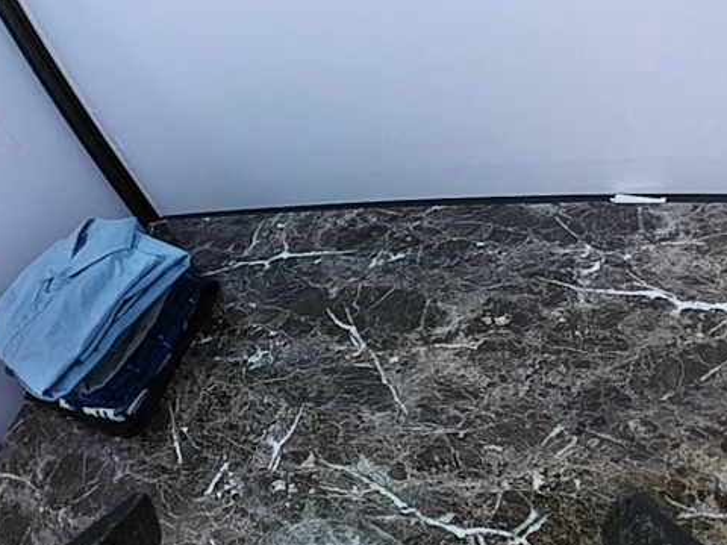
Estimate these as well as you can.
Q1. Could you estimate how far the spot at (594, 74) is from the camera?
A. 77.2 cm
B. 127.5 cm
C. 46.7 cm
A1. C

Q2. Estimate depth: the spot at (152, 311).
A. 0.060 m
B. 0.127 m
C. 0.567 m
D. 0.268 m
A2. C

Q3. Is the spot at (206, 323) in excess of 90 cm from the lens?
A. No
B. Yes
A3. A

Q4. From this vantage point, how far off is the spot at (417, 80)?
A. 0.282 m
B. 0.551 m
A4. B

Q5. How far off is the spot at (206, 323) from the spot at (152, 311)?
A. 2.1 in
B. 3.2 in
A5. B

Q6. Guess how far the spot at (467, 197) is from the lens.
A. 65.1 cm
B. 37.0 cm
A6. A

